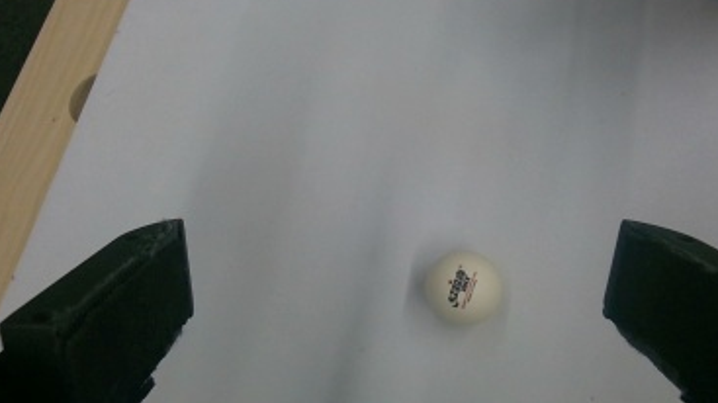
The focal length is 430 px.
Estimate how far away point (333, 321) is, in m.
0.26
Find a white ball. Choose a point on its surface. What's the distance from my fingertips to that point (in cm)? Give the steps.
Where the fingertips would meet: at (396, 233), depth ≈ 11.4 cm
White ball: at (462, 286), depth ≈ 21.6 cm
Ahead = object depth - fingertip depth = 21.6 - 11.4 = 10.2 cm
Right of the fingertips ≈ 4.3 cm
Down from the fingertips ≈ 3.4 cm
Distance = √(ahead² + right² + down²) = √(10.2² + 4.3² + 3.4²) = 11.6 cm
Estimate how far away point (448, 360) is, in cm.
24.5
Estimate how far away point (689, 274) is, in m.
0.07
